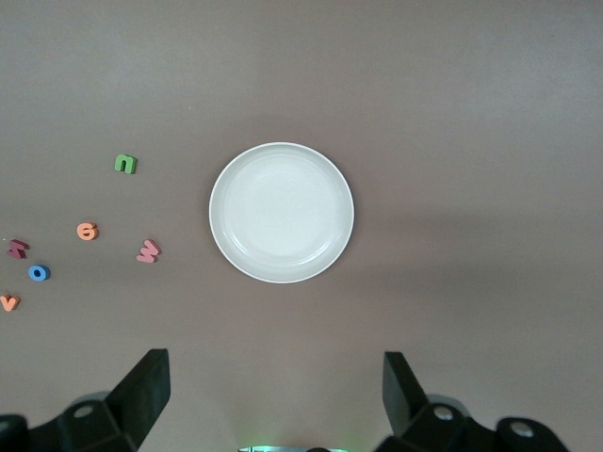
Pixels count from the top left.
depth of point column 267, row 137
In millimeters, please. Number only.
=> 497
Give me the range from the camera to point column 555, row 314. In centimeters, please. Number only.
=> 56.3
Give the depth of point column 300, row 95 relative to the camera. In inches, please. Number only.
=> 19.0
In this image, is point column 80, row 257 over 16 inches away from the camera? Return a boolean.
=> true
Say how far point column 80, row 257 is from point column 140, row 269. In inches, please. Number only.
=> 3.6
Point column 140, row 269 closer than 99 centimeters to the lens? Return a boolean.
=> true
